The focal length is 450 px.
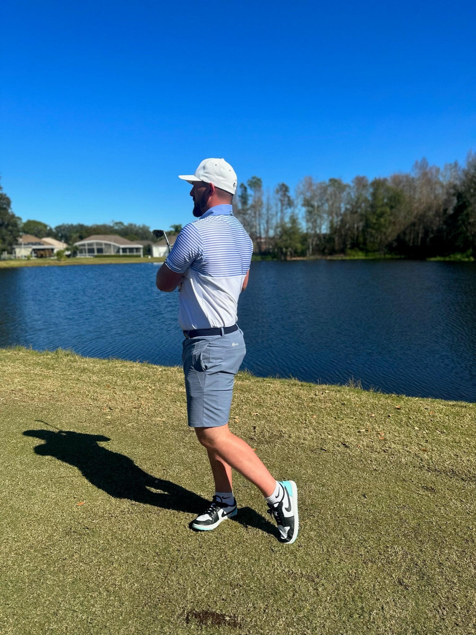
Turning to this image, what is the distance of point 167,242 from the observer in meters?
3.18

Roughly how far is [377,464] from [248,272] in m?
2.00

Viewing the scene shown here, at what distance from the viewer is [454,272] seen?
124 ft

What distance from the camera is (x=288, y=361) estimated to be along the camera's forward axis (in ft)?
35.6

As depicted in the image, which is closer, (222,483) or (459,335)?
(222,483)

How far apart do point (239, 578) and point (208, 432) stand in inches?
30.9

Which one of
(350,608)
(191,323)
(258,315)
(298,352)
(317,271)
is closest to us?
(350,608)

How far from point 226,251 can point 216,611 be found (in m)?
1.88

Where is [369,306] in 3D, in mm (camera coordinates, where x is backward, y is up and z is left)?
(-20281, 497, -5851)

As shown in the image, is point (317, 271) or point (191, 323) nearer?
point (191, 323)

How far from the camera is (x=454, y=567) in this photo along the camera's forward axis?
8.17 ft

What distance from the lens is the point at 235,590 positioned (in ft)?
7.66

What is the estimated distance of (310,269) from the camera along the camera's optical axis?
167 feet

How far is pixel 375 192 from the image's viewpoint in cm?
7519

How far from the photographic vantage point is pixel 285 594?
7.59ft

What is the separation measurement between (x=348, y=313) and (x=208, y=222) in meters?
16.4

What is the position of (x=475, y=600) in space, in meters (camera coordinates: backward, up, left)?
(-2.25, -1.40, -1.17)

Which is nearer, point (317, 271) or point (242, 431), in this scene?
point (242, 431)

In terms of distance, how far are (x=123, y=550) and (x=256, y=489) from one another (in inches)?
43.6

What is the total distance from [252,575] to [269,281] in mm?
33809

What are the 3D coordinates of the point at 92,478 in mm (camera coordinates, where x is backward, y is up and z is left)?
(-3562, -1264, 1139)

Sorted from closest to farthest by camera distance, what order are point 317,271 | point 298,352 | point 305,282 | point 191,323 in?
point 191,323 < point 298,352 < point 305,282 < point 317,271

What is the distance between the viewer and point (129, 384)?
6305mm
